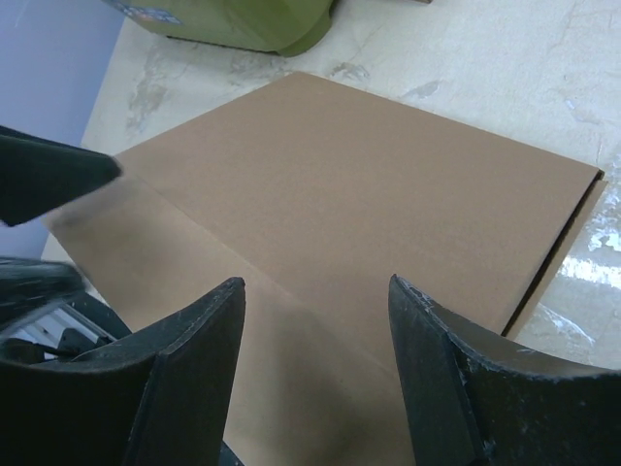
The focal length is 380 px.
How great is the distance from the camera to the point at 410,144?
0.260 meters

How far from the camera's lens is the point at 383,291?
17.3cm

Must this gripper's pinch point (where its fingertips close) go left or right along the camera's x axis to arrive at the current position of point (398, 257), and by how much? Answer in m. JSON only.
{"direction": "right", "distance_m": 0.041}

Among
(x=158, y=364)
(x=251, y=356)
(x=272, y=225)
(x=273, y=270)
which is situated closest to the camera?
(x=158, y=364)

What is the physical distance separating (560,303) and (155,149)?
1.005ft

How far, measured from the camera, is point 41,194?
0.685ft

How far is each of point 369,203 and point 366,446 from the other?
0.126 metres

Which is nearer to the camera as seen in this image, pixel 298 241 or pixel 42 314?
pixel 42 314

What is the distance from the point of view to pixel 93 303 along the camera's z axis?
53.4 cm

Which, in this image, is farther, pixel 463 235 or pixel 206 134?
pixel 206 134

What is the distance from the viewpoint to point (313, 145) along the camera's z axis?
264mm

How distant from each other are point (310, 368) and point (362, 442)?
3.3 cm

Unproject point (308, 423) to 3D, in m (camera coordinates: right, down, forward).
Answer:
(-0.004, 0.068, 0.141)

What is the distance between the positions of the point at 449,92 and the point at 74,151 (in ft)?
0.959

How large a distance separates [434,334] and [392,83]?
1.073 feet

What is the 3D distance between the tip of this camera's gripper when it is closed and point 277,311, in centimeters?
2.9

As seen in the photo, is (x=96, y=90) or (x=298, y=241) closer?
(x=298, y=241)

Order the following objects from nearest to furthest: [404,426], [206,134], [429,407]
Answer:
[429,407], [404,426], [206,134]

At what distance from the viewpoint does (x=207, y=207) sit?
220 mm

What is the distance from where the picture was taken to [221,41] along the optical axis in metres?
0.448

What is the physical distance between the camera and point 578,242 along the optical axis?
26.7 cm

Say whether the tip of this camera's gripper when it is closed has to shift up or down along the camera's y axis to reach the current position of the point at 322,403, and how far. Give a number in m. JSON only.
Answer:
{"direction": "down", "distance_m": 0.044}

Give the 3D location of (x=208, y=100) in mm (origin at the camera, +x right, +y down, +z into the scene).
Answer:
(-143, -180, 495)

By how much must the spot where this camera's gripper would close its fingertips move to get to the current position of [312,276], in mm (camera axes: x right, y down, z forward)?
(-1, 0, 31)

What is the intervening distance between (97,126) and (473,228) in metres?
0.636

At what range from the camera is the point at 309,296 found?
0.172 meters

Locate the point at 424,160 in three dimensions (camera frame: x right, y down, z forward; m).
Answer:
(0.068, -0.050, 0.245)
